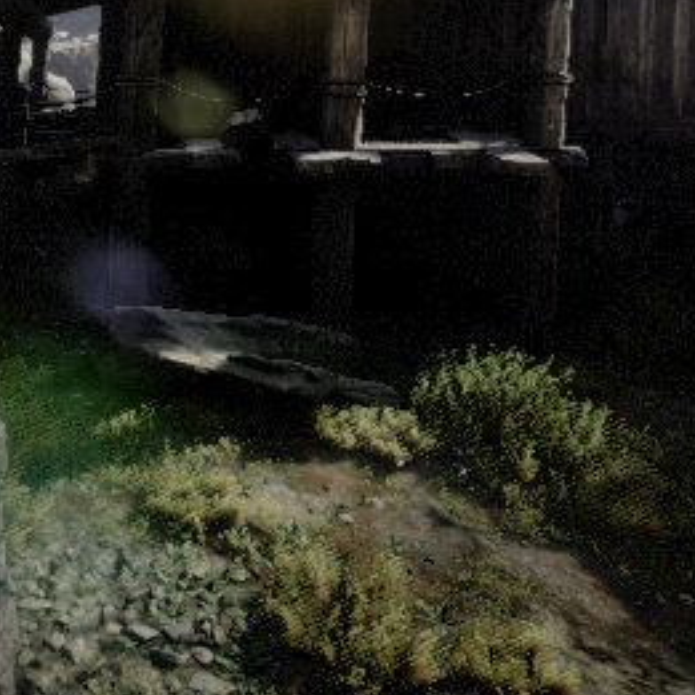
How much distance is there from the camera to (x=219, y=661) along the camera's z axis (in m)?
5.31

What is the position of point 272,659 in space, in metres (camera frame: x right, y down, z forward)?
(-0.50, 1.79, 5.51)

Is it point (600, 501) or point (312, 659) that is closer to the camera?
point (312, 659)

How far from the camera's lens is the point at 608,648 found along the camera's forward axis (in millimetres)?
6319

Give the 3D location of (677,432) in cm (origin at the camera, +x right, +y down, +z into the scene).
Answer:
(302, 69, 934)

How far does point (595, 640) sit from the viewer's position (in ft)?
20.9

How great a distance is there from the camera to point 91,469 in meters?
6.95

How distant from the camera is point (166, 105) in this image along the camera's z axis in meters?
10.9

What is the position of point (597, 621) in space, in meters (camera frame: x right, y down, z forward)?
(1.54, 1.71, 6.56)

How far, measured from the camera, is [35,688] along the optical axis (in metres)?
4.87

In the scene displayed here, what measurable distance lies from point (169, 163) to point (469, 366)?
3665 millimetres

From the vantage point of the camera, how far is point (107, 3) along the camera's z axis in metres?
14.3

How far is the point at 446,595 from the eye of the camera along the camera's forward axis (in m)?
6.41

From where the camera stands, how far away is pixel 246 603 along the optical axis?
5.92 meters

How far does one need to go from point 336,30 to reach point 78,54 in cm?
2868

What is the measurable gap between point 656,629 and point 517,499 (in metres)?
1.27

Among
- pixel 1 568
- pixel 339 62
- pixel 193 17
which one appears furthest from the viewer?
pixel 193 17

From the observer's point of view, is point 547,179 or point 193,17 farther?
point 193,17

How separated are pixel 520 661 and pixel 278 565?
1.48 meters

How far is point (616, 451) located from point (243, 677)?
197 inches

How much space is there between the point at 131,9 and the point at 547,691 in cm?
705

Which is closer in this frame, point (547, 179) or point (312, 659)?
point (312, 659)

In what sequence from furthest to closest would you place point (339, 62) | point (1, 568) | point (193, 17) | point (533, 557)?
point (193, 17)
point (339, 62)
point (533, 557)
point (1, 568)
